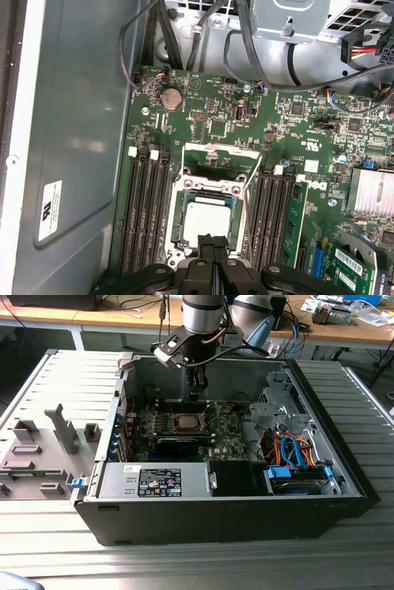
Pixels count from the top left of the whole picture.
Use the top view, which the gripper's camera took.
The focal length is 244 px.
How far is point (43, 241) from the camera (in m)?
0.129
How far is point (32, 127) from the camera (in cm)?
10.7
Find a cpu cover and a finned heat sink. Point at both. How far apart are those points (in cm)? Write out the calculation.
Cpu cover: at (218, 148), depth ≈ 23.9 cm
Finned heat sink: at (372, 191), depth ≈ 22.6 cm
Difference across the image ≈ 14.9 cm
Depth difference = 23.9 - 22.6 = 1.3 cm
Straight-line distance = √(difference across the image² + depth difference²) = √(14.9² + 1.3²) = 15.0 cm
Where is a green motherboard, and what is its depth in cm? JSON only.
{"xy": [203, 123], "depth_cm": 23.9}
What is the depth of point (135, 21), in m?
0.206
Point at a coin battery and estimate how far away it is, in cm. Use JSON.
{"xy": [171, 97], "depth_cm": 23.2}
